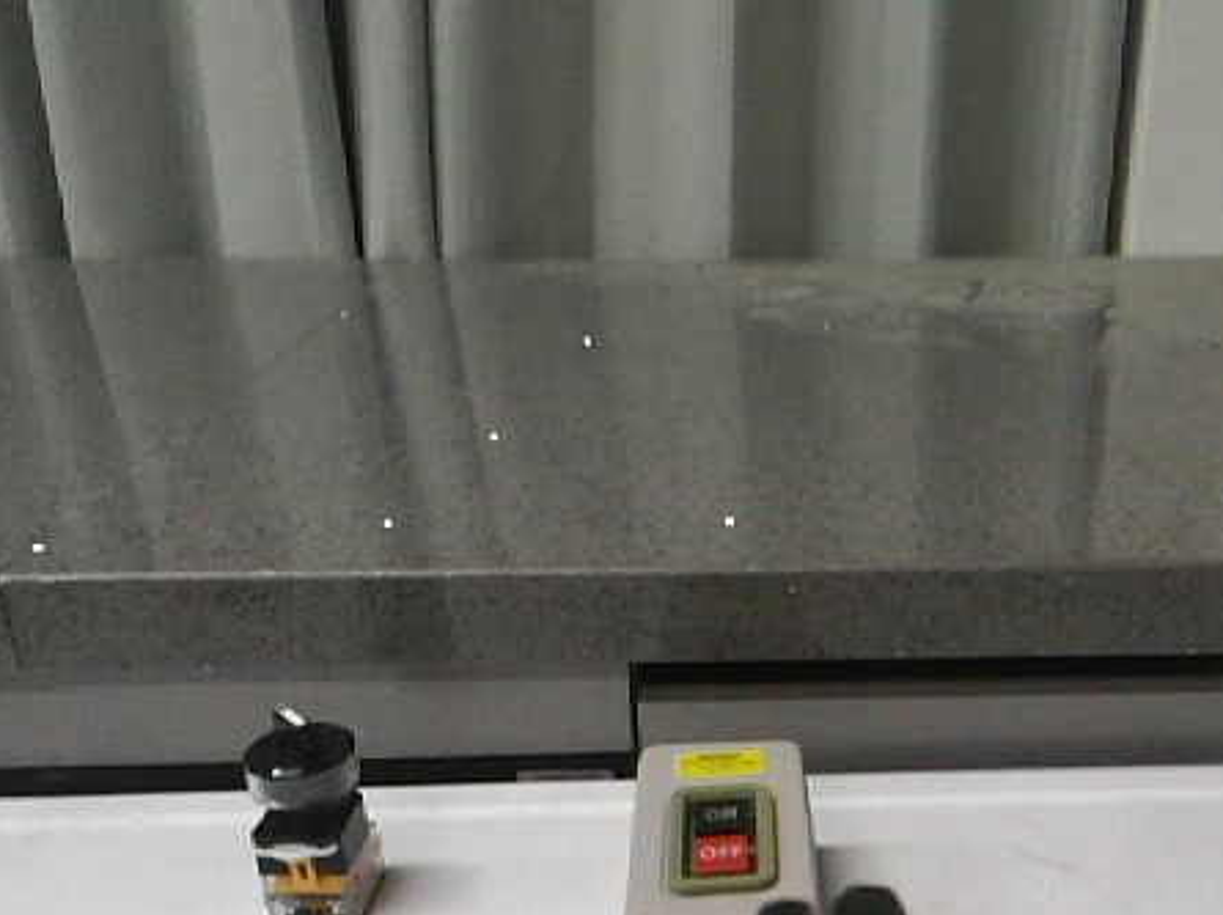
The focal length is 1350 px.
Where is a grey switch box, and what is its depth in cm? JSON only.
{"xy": [724, 822], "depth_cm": 43.0}
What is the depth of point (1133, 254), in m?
1.119
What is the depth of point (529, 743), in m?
0.552
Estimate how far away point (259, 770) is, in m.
0.432
